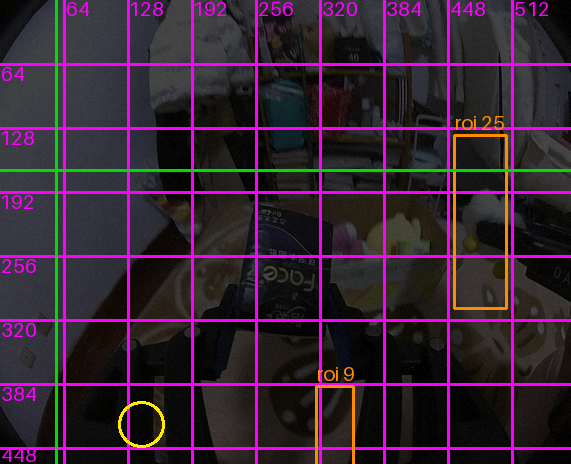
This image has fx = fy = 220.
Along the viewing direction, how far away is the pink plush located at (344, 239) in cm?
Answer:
27.3 cm.
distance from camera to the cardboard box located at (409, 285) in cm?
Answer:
25.8 cm.
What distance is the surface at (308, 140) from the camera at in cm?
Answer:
89.1 cm.
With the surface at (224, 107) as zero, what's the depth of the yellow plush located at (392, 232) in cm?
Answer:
-57.6 cm.
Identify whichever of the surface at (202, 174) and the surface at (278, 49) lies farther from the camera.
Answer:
The surface at (202, 174).
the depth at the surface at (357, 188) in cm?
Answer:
109.0 cm.
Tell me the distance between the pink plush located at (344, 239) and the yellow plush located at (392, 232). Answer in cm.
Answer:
11.0 cm.
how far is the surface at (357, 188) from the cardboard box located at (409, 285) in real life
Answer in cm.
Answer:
91.2 cm.
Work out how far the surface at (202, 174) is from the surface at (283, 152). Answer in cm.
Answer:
40.8 cm.
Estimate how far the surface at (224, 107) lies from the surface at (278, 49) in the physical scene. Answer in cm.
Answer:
37.8 cm.
